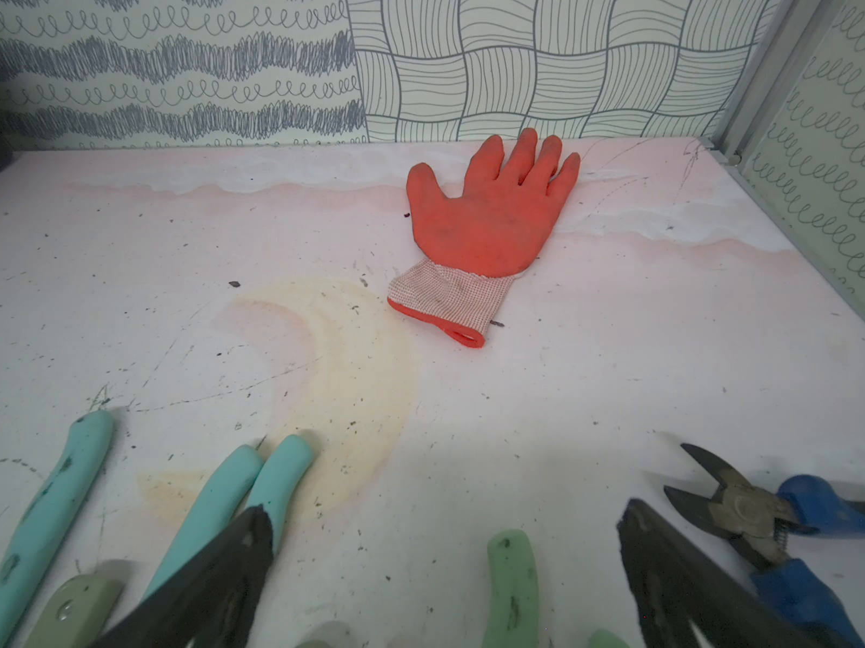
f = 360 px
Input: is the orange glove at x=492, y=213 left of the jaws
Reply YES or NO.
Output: NO.
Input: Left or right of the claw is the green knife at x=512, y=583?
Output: Easy: right.
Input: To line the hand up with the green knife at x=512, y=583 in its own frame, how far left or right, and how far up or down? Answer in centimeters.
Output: The in-plane displacement from the gripper axis to the green knife at x=512, y=583 amounts to 2.7 centimeters to the right and 5.4 centimeters down.
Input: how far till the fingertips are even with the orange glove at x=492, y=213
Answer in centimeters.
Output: 20.6 centimeters from the fingertips.
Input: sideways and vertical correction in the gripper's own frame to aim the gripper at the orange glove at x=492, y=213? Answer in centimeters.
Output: Shift 3.7 centimeters to the right and 3.4 centimeters up.
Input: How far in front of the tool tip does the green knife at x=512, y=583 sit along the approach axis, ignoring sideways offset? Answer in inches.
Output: It's 0.7 inches.
